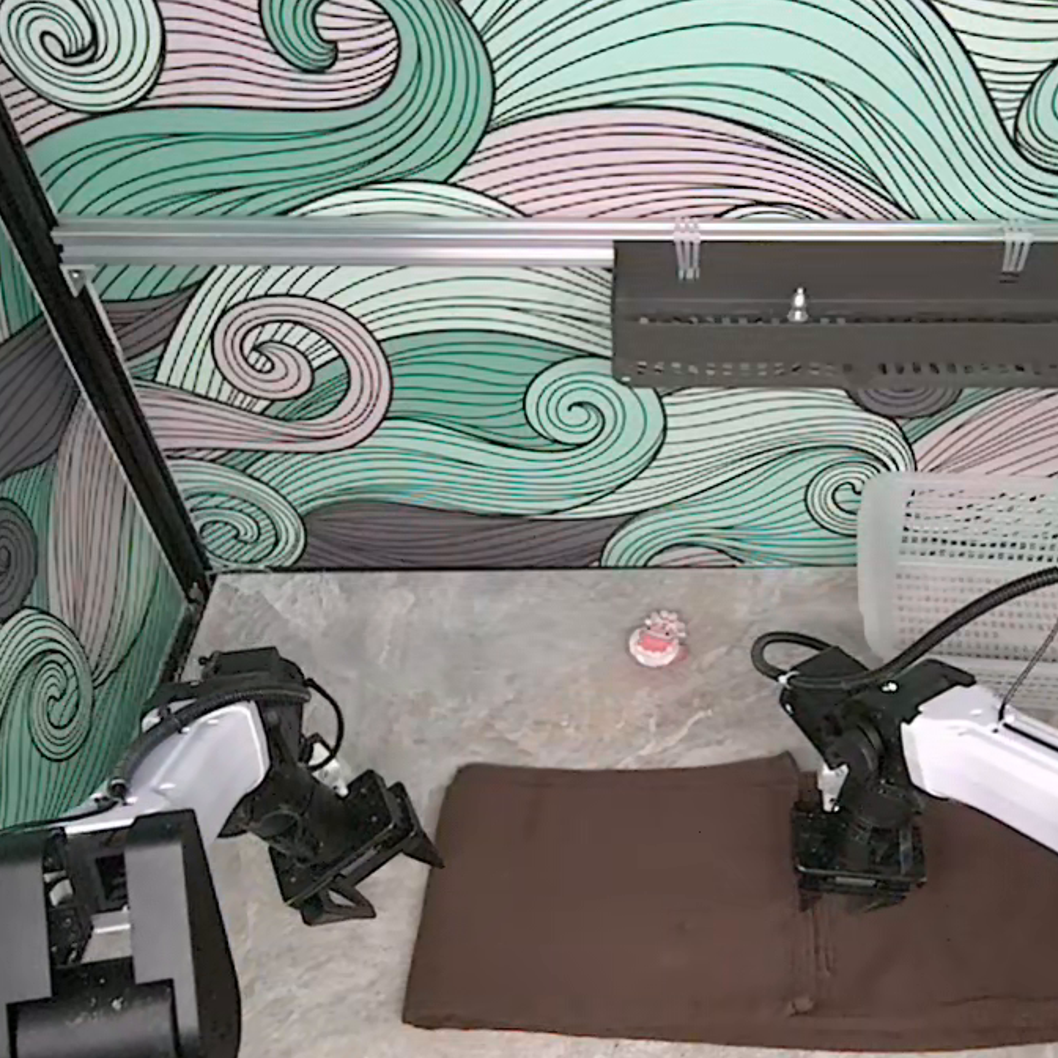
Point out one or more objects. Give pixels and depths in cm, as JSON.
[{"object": "small pink white cupcake toy", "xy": [660, 641], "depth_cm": 114.8}]
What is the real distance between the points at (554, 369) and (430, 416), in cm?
14.4
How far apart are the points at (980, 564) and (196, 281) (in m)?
0.826
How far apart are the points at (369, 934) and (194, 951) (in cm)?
47.5
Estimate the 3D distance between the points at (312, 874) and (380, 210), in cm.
55.8
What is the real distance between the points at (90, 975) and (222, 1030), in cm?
6.3
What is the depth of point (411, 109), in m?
0.918
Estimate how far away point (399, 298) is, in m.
1.045
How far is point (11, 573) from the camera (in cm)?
96.2
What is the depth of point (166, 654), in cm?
123.3
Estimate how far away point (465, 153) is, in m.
0.943
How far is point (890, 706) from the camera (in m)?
0.730
